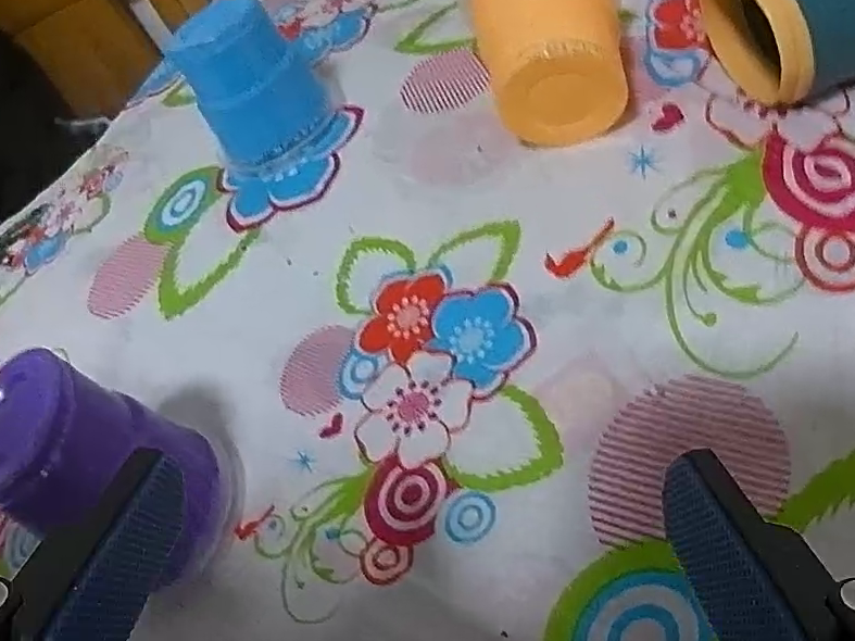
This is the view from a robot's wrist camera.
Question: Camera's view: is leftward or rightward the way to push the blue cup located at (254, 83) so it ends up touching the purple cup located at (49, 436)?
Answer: Leftward.

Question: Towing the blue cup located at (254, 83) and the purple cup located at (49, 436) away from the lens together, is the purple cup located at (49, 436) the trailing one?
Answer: Yes.

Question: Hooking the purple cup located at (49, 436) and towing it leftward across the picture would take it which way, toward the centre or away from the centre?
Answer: Away from the centre.

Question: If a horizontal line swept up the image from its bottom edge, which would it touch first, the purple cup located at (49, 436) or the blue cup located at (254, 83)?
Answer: The purple cup.

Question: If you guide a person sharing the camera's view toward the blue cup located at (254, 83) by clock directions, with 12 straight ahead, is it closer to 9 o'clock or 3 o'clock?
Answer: 9 o'clock.

